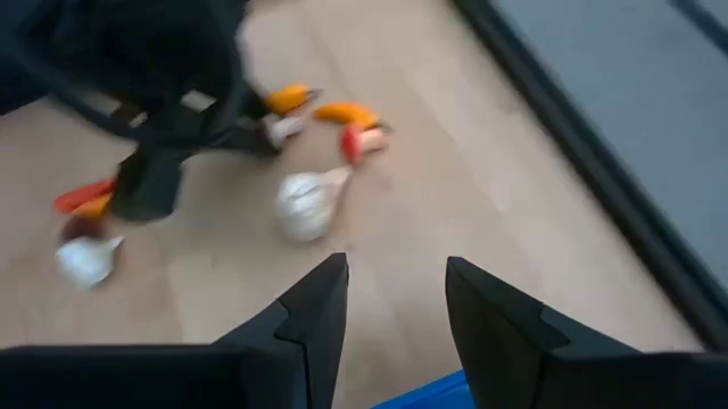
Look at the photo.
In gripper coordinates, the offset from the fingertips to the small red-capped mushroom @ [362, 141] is 14 millimetres to the left, 6 millimetres up and 167 millimetres forward.
